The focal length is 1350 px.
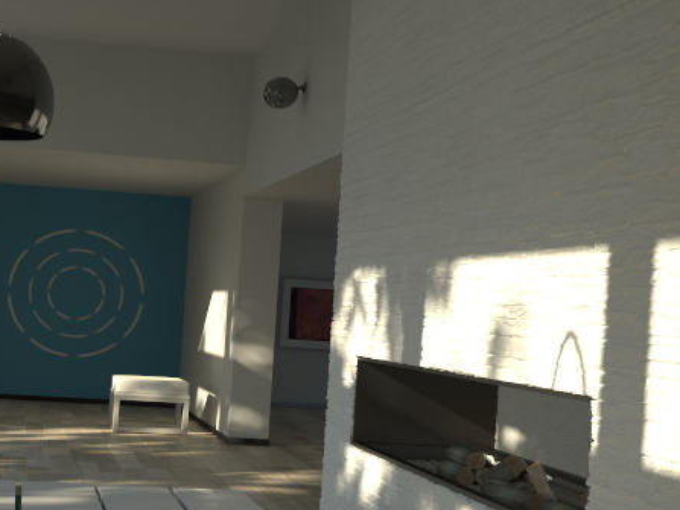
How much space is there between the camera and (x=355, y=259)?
6.32 meters

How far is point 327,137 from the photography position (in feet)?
25.7

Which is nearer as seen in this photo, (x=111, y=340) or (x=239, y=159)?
(x=239, y=159)

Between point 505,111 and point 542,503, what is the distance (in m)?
1.35

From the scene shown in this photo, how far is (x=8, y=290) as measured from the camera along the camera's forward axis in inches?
532

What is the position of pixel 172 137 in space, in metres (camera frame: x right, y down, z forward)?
(-1.31, -0.92, 10.51)

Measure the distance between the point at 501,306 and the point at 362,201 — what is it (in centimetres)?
193

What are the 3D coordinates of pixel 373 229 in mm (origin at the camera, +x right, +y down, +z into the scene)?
(146, -115, 6052)

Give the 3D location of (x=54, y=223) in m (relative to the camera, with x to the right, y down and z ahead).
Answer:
(-2.93, -0.33, 13.65)

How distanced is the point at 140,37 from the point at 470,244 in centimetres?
588

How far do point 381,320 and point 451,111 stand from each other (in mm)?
1123

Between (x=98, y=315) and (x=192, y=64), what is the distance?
403cm

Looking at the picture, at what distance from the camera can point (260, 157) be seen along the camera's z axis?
9.99 m

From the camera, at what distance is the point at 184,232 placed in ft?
45.8

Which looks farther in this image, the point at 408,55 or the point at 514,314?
the point at 408,55

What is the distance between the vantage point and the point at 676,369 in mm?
3249

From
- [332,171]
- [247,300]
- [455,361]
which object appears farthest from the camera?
[247,300]

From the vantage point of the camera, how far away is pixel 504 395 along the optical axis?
10.2 m

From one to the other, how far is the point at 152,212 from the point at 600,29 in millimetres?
10421

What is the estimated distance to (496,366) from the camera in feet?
14.5

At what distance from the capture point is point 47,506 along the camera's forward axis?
4772 millimetres

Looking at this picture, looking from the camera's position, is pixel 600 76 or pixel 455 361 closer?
pixel 600 76

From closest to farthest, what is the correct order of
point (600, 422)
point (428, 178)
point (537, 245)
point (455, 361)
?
point (600, 422), point (537, 245), point (455, 361), point (428, 178)
